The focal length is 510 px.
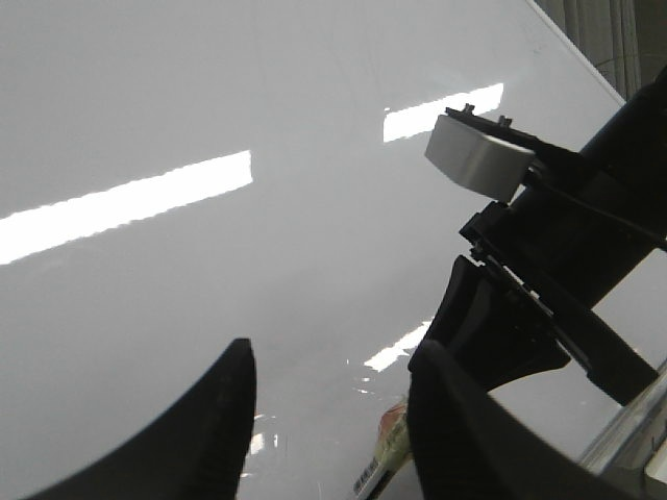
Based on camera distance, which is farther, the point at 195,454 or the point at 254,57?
the point at 254,57

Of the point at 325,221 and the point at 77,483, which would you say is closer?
the point at 77,483

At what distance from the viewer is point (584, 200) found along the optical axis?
0.230 meters

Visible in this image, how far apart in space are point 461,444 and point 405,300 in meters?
0.336

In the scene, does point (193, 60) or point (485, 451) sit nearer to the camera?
point (485, 451)

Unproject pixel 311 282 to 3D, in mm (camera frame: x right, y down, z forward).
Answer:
(-17, 40, 383)

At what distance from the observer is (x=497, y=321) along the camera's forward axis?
244mm

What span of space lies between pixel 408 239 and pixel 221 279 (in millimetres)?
170

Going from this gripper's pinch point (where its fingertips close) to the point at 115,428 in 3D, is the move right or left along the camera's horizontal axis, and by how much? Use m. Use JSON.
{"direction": "left", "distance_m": 0.120}

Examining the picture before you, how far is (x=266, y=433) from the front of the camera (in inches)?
12.51

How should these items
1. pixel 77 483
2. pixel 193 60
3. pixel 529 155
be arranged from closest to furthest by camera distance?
pixel 77 483 < pixel 529 155 < pixel 193 60

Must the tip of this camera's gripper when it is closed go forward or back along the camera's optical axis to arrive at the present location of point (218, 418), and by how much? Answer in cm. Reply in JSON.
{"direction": "back", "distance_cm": 3.6}

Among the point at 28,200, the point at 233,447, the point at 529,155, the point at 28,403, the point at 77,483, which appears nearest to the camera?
the point at 77,483

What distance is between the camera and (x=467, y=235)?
1.064ft

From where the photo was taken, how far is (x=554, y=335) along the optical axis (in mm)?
231

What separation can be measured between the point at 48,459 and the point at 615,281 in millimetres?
293

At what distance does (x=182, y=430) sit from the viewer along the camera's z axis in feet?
0.248

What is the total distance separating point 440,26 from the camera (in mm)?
627

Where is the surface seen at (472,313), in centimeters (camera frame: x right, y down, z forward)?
(6.9, 4.2, 25.6)

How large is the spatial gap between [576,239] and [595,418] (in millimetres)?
282

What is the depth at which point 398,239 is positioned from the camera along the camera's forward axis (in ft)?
1.443

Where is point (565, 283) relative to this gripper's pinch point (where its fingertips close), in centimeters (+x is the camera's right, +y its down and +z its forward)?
(10.5, -0.8, 11.7)

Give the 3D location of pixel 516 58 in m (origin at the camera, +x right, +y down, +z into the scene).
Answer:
(0.236, -0.221, 0.671)

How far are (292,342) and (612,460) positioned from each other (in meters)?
0.281

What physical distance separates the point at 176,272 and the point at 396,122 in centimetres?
27.1

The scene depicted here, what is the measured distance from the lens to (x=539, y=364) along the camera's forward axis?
24.9 centimetres

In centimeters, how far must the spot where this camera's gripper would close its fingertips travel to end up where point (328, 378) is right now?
24.7
